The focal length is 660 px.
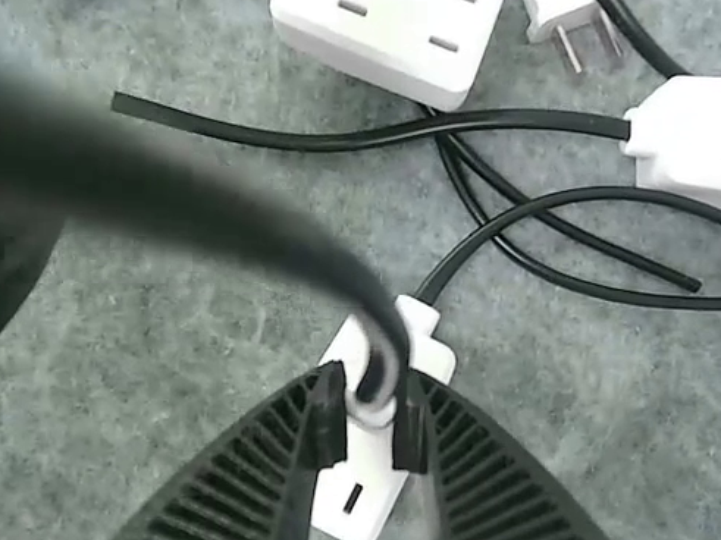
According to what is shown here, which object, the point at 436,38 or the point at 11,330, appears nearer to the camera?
the point at 436,38

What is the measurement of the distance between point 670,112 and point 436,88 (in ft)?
0.190

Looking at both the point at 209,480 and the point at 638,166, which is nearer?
the point at 209,480

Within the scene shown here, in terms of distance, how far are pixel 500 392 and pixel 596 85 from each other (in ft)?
0.291

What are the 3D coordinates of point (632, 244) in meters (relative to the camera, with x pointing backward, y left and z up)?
(-0.173, -0.073, 0.007)

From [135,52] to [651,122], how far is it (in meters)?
0.134

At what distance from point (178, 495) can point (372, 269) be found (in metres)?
0.092

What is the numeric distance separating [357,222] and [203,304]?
44 millimetres

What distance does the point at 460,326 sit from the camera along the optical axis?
0.559ft

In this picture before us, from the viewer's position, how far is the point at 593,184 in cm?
17.6

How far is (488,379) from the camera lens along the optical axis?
0.551 feet

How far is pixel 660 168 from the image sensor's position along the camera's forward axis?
0.156 m

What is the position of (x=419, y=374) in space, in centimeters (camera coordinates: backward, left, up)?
(-12.6, -1.1, -2.0)

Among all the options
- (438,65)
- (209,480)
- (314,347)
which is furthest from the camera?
(314,347)

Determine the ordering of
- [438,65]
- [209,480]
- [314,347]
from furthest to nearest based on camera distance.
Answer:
[314,347] → [438,65] → [209,480]

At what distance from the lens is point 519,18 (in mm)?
184

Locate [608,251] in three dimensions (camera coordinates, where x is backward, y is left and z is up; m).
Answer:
(-0.170, -0.066, 0.005)

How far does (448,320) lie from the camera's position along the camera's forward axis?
17.1cm

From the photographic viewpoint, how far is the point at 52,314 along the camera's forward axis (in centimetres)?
17.2

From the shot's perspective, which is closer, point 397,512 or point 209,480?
point 209,480

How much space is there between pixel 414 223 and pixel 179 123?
6.4cm

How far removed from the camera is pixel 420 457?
109 mm

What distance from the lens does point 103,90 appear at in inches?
7.12
